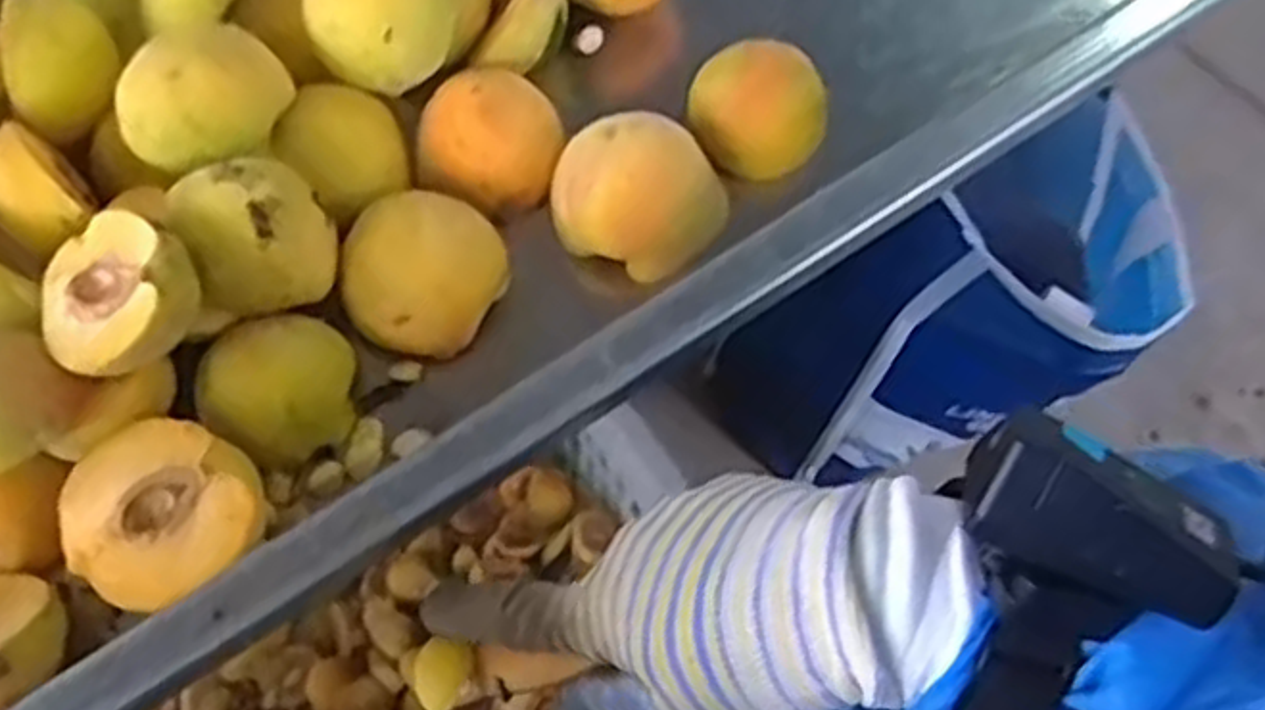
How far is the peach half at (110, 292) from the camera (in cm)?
42.8
